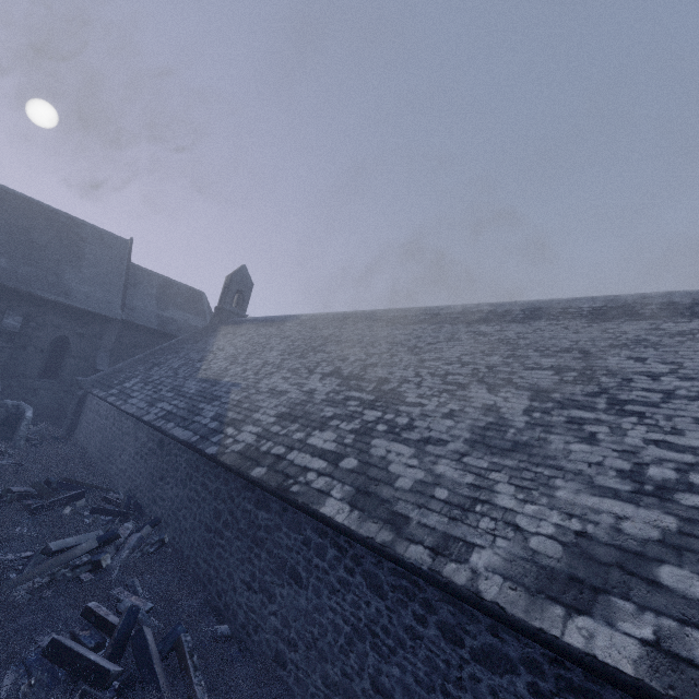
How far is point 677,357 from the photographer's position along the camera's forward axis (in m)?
6.63

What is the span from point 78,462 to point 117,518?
5.30 meters

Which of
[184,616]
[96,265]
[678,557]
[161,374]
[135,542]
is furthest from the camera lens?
[96,265]

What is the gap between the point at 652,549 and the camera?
12.1 ft

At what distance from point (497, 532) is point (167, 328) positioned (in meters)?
24.8

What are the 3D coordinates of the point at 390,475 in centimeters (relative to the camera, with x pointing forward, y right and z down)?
(586, 69, 211)

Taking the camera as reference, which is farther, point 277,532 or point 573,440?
point 277,532

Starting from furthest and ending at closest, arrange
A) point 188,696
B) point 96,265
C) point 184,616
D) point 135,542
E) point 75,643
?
point 96,265 → point 135,542 → point 184,616 → point 75,643 → point 188,696

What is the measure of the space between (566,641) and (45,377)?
2529 centimetres

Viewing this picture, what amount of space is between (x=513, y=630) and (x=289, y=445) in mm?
5123

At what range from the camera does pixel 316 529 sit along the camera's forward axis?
19.0ft

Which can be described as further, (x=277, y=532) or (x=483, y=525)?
(x=277, y=532)

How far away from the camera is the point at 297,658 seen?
17.5ft

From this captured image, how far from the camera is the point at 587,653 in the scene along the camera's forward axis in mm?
3100

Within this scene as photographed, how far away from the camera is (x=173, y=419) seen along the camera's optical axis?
1095 centimetres

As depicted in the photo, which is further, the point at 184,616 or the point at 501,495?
the point at 184,616

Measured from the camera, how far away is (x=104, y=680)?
15.0 feet

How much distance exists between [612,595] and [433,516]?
6.66ft

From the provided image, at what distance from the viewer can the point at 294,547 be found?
19.7 feet

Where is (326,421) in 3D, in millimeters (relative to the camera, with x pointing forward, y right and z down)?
(8070, -542, 1652)

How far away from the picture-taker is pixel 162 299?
25.6 m

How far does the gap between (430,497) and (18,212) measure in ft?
92.1

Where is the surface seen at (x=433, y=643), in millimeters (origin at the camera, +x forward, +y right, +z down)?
(4137, 989, 3484)
